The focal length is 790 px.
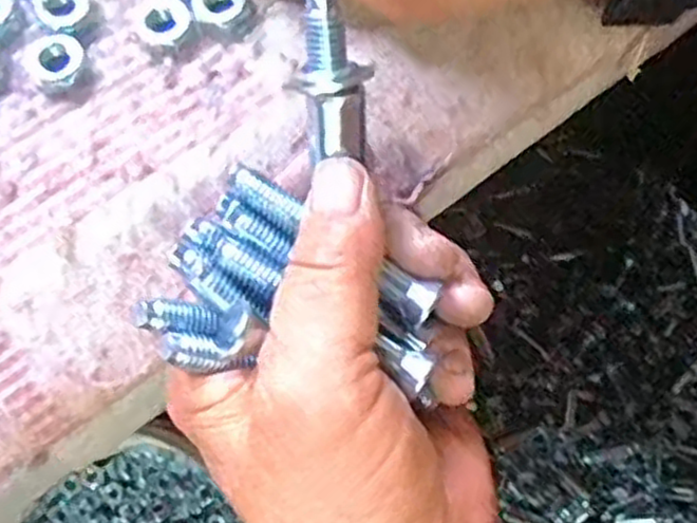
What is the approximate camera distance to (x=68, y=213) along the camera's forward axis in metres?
0.217

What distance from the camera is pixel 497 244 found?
63.8 cm

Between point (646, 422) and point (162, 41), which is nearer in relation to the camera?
point (162, 41)

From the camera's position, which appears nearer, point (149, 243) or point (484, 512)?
point (484, 512)

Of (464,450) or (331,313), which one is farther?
(464,450)

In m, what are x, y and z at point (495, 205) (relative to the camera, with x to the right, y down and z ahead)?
(0.124, -0.047, 0.658)

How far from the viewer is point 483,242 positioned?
2.085 feet

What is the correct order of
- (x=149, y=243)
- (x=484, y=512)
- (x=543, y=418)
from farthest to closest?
1. (x=543, y=418)
2. (x=149, y=243)
3. (x=484, y=512)

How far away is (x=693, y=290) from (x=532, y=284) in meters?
0.160

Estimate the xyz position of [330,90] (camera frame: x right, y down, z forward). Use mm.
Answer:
(-4, -38, 177)

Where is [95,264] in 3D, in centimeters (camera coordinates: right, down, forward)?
(-6.7, 0.1, 21.4)

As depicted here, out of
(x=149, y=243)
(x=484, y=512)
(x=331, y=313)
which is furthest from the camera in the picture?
(x=149, y=243)

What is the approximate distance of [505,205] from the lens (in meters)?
0.661

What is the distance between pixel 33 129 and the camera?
0.233 m

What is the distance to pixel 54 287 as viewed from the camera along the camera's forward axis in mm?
211

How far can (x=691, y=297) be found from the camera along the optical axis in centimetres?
66.3

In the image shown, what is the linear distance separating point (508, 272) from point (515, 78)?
39.6cm

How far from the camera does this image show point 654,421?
584mm

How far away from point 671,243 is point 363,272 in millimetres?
574

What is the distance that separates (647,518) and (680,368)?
117mm

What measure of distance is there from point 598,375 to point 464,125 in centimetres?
40.4

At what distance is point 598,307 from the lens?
605 mm
